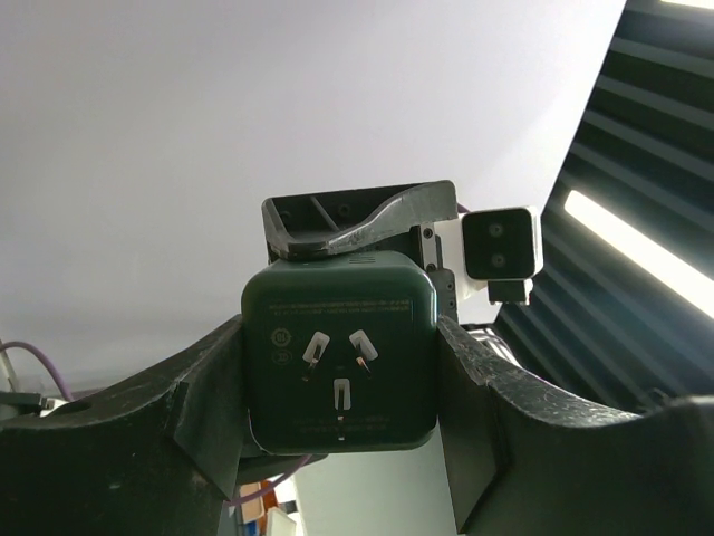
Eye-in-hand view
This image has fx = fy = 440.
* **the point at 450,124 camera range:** 0.705 metres.
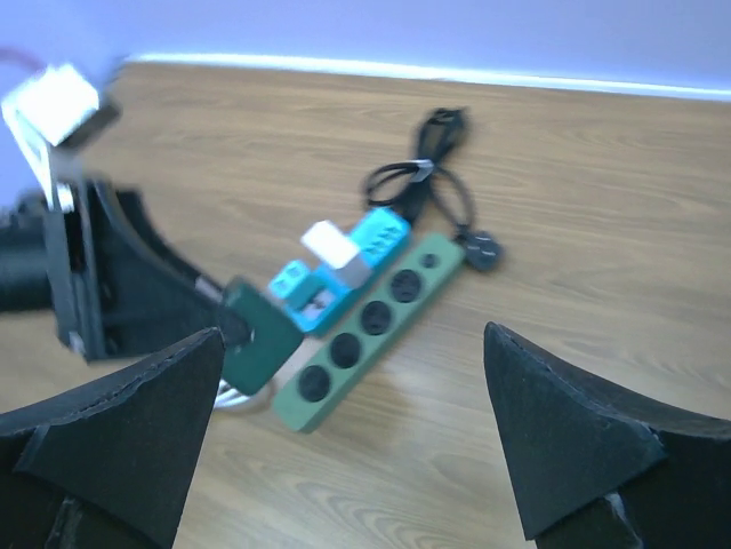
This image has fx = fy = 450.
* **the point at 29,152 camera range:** 0.244 metres.
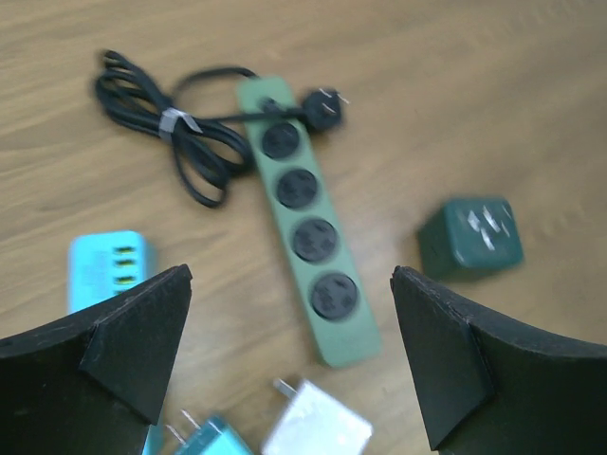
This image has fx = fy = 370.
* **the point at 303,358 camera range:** 0.284 metres.
